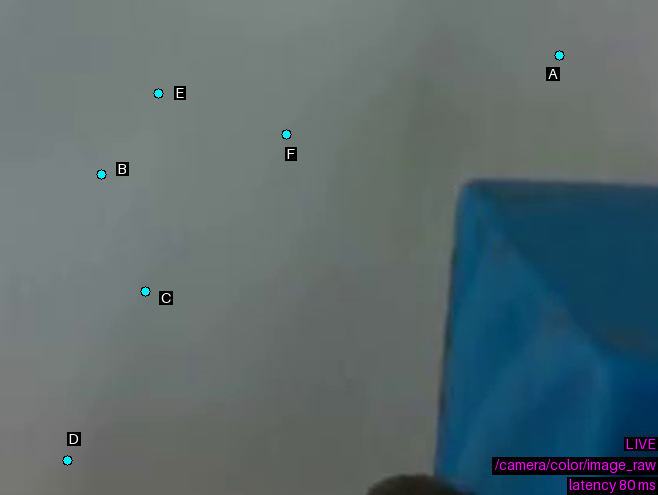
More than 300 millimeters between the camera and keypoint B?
no
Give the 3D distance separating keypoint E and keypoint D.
48 millimeters
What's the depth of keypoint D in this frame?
172 millimeters
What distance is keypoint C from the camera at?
177 millimeters
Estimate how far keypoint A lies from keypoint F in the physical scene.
36 millimeters
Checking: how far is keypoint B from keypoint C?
16 millimeters
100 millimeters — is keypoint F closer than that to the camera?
no
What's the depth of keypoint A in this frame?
187 millimeters
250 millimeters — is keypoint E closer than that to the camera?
yes
